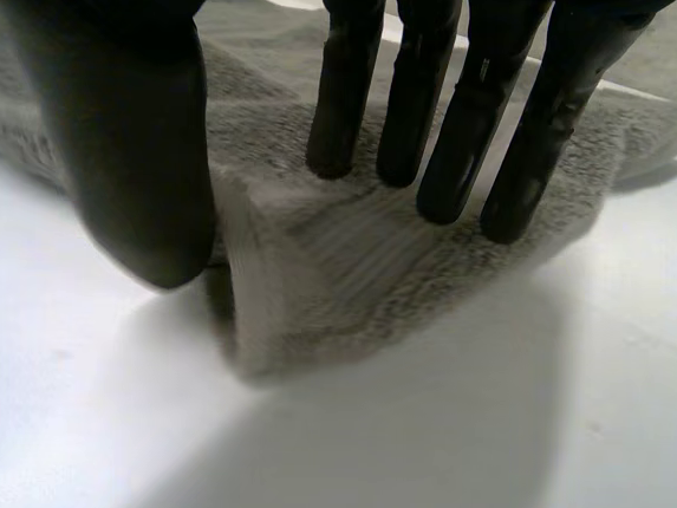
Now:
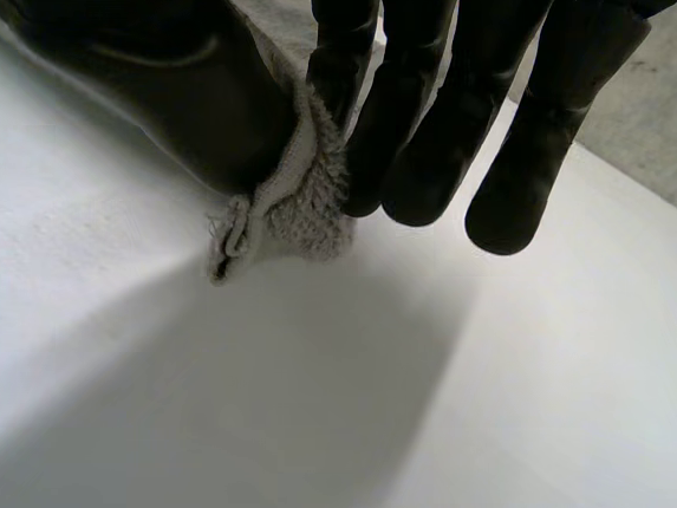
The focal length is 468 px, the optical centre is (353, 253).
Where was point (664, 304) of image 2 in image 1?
out of view
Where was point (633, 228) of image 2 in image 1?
out of view
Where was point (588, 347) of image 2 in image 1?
out of view
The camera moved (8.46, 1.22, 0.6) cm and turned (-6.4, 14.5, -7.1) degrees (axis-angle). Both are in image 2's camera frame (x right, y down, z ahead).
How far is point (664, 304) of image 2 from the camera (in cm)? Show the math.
In image 1: out of view, so can't triangulate
Depth by eye ~ 30.4 cm
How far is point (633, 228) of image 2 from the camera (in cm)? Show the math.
In image 1: out of view, so can't triangulate
Depth by eye ~ 40.4 cm
